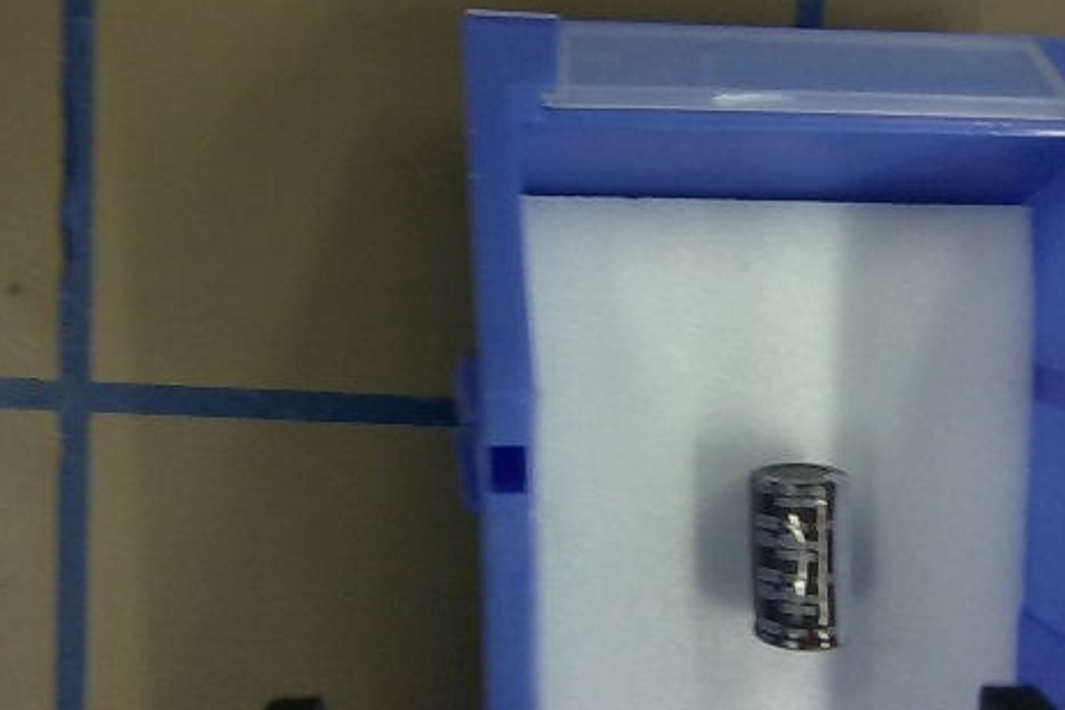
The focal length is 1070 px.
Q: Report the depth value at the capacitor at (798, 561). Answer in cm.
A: roughly 32.6 cm
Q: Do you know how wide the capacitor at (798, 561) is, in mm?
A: roughly 27 mm
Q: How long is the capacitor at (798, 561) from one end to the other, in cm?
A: roughly 5.7 cm
